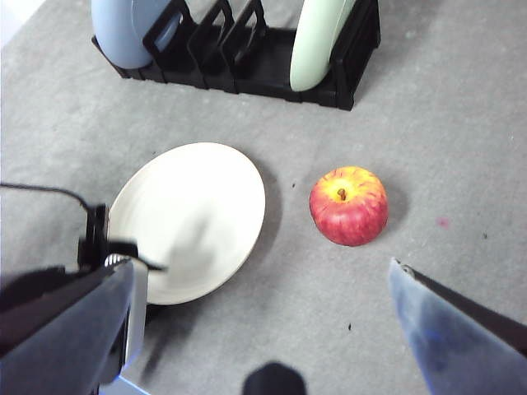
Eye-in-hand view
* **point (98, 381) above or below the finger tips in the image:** below
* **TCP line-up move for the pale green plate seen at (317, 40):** right 0.045 metres, then up 0.082 metres
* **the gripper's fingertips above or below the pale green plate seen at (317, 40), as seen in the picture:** below
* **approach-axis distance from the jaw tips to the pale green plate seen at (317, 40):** 0.264 metres
